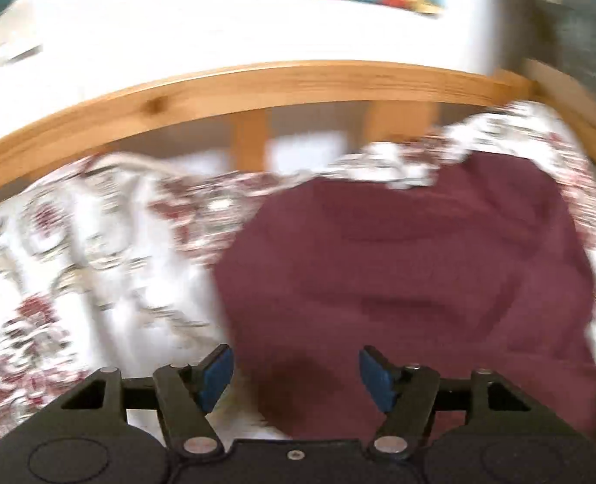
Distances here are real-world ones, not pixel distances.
Measure the straight-line distance from the spot at pixel x=532, y=118 to the spot at pixel x=94, y=174.

585 millimetres.

Who's closer to the camera, the spot at pixel x=293, y=63 or the spot at pixel x=248, y=312?

The spot at pixel x=248, y=312.

what depth is the spot at pixel x=532, y=118 at

366 millimetres.

Checking: how far is the spot at pixel x=276, y=349 from my camera right now?

250 millimetres.

Please tell me the depth of the spot at pixel x=94, y=174 as seen from the camera.

303 millimetres.

